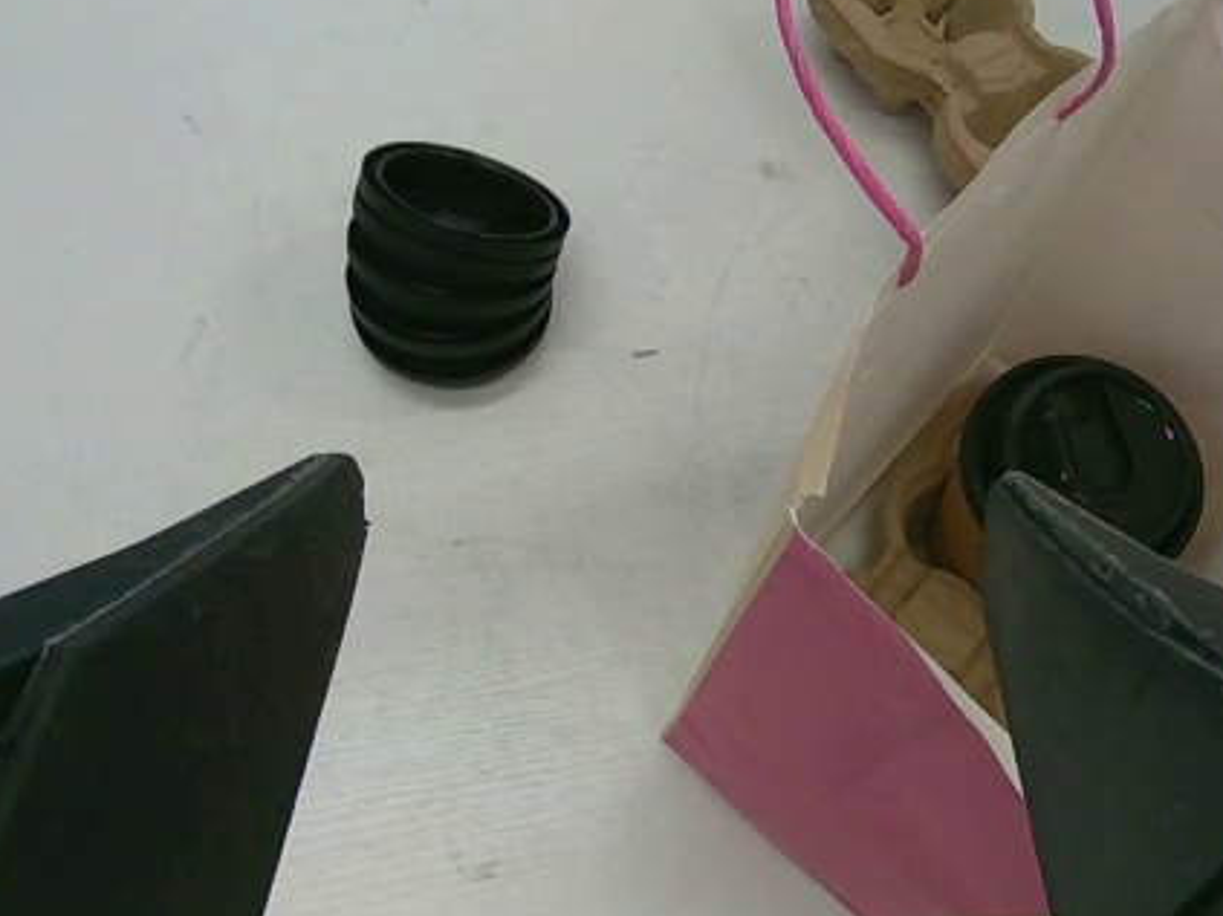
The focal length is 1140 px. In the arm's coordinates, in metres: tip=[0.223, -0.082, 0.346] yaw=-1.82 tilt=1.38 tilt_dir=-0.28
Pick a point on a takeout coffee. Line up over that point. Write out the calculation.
Takeout coffee: pixel (1082, 449)
Spot straight below the gripper: (577, 806)
Error right in the image ≈ 0.166 m
Error up in the image ≈ 0.109 m
Image right, in the arm's axes = (cos(yaw), sin(yaw)) = (cos(-1.82), sin(-1.82)) = (-0.247, -0.969)
Image up, in the arm's axes = (-sin(yaw), cos(yaw)) = (0.969, -0.247)
Move = error right · image right + error up · image up = 0.166 · (-0.247, -0.969) + 0.109 · (0.969, -0.247) = (0.065, -0.188) m
Target = tip + move = (0.223, -0.082) + (0.065, -0.188) = (0.288, -0.270) m
Length of the move = √(0.065² + (-0.188)²) = 0.199 m
Lined up already (within 0.02 m)? 0.199 ≥ 0.02, so no
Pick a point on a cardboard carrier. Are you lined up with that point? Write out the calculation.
Cardboard carrier: pixel (920, 585)
Spot straight below the gripper: (577, 806)
Error right in the image ≈ 0.131 m
Error up in the image ≈ 0.083 m
Image right, in the arm's axes = (cos(yaw), sin(yaw)) = (cos(-1.82), sin(-1.82)) = (-0.247, -0.969)
Image up, in the arm's axes = (-sin(yaw), cos(yaw)) = (0.969, -0.247)
Move = error right · image right + error up · image up = 0.131 · (-0.247, -0.969) + 0.083 · (0.969, -0.247) = (0.048, -0.147) m
Target = tip + move = (0.223, -0.082) + (0.048, -0.147) = (0.271, -0.229) m
Length of the move = √(0.048² + (-0.147)²) = 0.155 m
Lined up (within 0.02 m)? 0.155 ≥ 0.02, so no
